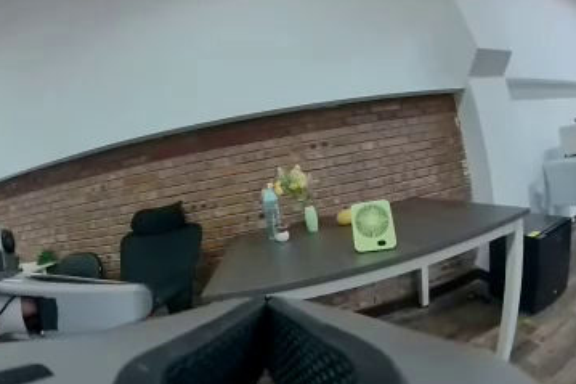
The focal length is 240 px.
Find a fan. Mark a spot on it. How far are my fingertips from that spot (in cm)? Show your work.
Where the fingertips would meet: pixel (258, 296), depth ≈ 10.7 cm
Fan: pixel (371, 227), depth ≈ 75.4 cm
Ahead = object depth - fingertip depth = 75.4 - 10.7 = 64.7 cm
Right of the fingertips ≈ 32.6 cm
Down from the fingertips ≈ 9.3 cm
Total distance = √(ahead² + right² + down²) = √(64.7² + 32.6² + 9.3²) = 73.0 cm
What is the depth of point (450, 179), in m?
1.487
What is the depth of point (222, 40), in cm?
129.0
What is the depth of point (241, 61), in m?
1.297
